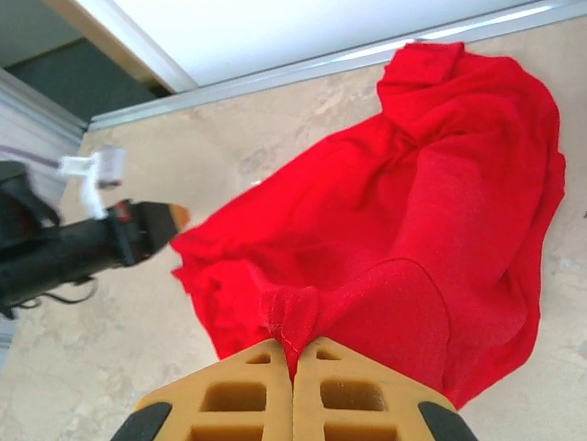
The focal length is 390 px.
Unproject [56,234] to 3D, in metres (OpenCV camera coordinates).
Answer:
(-0.221, 0.013, 0.364)

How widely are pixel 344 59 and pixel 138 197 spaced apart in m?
0.427

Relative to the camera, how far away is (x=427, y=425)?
2.27 inches

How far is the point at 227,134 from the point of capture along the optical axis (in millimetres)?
662

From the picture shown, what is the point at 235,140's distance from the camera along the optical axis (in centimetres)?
64.8

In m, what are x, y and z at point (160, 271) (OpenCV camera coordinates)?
(-0.208, 0.080, 0.617)

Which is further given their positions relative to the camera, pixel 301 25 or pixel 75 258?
pixel 301 25

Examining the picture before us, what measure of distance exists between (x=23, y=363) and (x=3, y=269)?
0.471 metres

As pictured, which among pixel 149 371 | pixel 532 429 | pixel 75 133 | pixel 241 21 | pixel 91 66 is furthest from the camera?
pixel 91 66

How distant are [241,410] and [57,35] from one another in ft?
11.641

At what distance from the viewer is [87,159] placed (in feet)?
1.344

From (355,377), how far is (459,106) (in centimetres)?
43.2

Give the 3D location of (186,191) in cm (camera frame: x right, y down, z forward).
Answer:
(-17.9, -4.8, 65.6)

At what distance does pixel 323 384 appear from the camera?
0.071 m

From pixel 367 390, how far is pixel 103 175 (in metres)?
0.401

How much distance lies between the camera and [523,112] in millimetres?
420

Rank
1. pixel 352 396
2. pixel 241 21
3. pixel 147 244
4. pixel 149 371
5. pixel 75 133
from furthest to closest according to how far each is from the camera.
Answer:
1. pixel 75 133
2. pixel 241 21
3. pixel 149 371
4. pixel 147 244
5. pixel 352 396

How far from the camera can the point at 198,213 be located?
62.6cm

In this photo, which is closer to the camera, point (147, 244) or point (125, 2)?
point (147, 244)

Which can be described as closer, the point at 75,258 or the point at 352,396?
the point at 352,396

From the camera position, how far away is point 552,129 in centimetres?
41.3

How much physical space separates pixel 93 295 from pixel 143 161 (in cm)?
25.5

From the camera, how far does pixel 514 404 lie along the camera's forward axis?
36.0 cm
